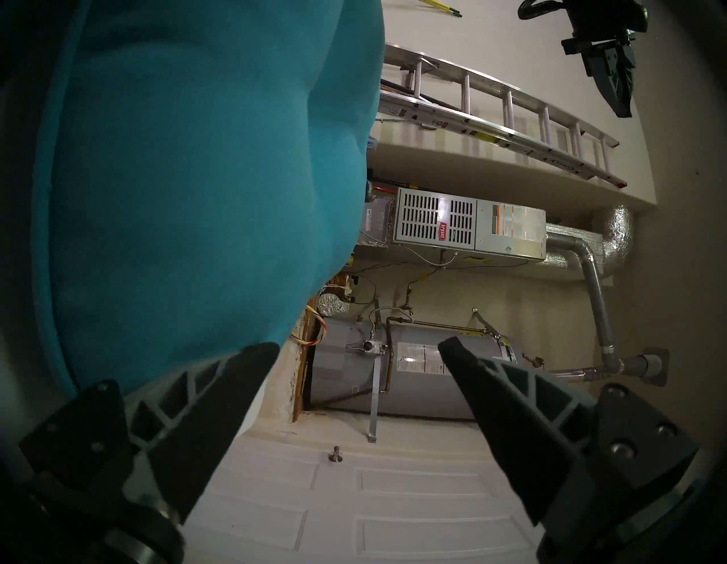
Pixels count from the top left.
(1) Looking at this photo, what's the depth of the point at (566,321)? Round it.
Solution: 2.32m.
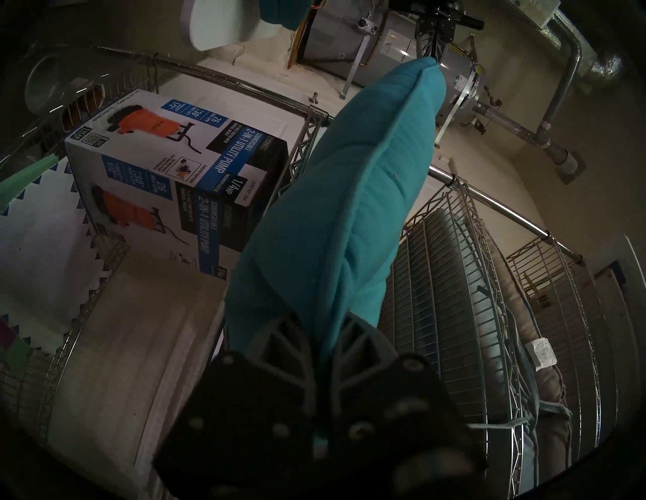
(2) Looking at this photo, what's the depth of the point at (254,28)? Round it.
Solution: 0.42m.
